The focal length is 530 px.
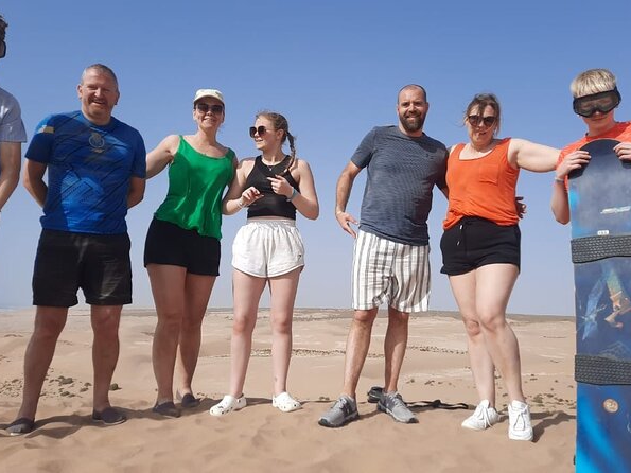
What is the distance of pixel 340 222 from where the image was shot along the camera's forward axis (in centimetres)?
526

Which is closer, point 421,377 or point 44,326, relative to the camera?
point 44,326

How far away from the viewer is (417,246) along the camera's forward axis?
16.4ft

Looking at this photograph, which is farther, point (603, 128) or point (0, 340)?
point (0, 340)

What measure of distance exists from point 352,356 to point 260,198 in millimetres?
1753

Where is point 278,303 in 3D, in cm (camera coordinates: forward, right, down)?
(499, -35, 64)

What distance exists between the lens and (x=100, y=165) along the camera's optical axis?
179 inches

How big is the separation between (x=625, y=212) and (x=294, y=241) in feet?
9.09

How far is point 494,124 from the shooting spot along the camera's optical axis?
469 cm

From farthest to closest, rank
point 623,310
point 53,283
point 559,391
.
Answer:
point 559,391
point 53,283
point 623,310

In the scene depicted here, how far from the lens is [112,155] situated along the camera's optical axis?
4.61 metres

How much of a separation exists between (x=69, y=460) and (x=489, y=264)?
359 centimetres

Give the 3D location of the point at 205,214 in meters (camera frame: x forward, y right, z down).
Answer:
(5.15, -1.08, -0.21)

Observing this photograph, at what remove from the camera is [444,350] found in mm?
16258

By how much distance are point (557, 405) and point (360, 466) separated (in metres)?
5.51

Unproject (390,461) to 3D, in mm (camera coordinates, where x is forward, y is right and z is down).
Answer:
(3793, 542, 1623)

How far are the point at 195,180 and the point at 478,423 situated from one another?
3423mm

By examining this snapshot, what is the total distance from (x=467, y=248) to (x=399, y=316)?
94 centimetres

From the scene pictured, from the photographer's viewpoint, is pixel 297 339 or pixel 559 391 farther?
pixel 297 339

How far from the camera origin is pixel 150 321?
34.9 metres

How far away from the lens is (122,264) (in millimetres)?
4618

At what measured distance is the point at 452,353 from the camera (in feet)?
49.5

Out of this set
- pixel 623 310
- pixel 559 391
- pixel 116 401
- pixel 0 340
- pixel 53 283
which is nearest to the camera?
pixel 623 310
